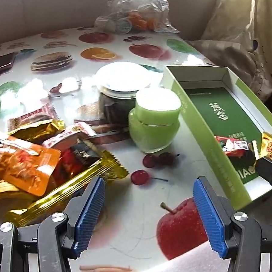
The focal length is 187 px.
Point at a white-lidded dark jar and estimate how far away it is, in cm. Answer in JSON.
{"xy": [123, 84], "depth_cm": 21.4}
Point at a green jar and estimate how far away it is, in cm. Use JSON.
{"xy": [155, 120], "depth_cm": 18.8}
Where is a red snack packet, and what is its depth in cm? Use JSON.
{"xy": [234, 145], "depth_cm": 23.4}
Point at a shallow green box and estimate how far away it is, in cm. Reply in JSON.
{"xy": [209, 141], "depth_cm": 22.1}
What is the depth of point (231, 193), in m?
0.19
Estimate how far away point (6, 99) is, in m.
0.25
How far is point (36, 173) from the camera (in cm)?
16.1
